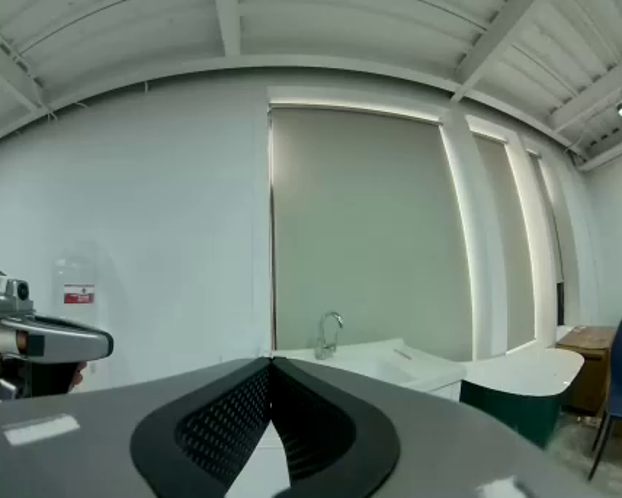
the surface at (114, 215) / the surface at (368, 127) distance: 76.7 in
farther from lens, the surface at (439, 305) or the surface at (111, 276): the surface at (439, 305)
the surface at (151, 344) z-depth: 37.2 in
